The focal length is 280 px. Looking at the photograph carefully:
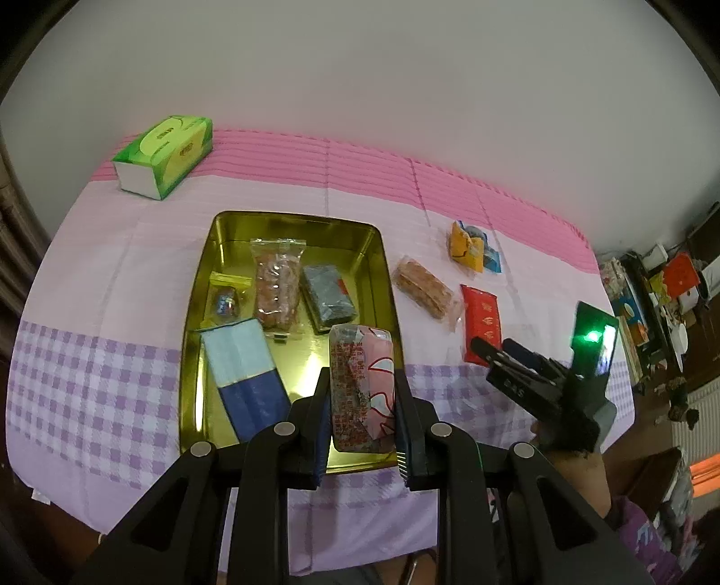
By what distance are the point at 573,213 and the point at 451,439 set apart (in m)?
0.83

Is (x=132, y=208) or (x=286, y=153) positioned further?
(x=286, y=153)

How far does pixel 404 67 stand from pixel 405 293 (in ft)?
1.19

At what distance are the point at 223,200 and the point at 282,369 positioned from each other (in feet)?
0.76

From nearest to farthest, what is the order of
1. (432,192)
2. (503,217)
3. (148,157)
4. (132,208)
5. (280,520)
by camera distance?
1. (280,520)
2. (148,157)
3. (132,208)
4. (432,192)
5. (503,217)

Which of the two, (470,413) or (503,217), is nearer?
(470,413)

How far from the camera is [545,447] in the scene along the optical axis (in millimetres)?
175

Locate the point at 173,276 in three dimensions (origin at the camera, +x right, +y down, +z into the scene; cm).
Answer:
(-19.9, -2.9, 24.3)

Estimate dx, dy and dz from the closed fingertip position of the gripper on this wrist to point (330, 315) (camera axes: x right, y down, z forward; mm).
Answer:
(-27, -24, 120)

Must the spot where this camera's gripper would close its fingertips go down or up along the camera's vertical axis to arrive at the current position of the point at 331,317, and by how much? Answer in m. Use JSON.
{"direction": "up", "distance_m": 0.023}

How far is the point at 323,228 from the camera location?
285mm

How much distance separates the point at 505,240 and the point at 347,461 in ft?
1.46

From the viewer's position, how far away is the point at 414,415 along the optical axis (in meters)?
0.08

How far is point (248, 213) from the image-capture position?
0.25 m

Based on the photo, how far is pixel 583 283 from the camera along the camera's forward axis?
1.680 ft

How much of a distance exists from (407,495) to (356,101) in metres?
0.54

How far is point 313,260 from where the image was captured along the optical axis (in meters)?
0.30

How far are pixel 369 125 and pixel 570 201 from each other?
560 mm

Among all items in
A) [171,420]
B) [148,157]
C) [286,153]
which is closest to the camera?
[171,420]

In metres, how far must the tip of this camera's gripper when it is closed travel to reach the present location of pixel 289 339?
0.14

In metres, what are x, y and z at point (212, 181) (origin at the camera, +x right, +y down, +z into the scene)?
(-0.206, -0.171, 0.319)

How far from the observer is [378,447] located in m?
0.09

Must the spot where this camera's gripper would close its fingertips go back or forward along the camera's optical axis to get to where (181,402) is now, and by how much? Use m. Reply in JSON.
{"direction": "forward", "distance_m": 0.028}

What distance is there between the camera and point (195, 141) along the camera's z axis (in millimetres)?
290

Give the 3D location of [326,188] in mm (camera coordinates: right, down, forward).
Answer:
(-48, -164, 369)

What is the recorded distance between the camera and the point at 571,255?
0.55 metres
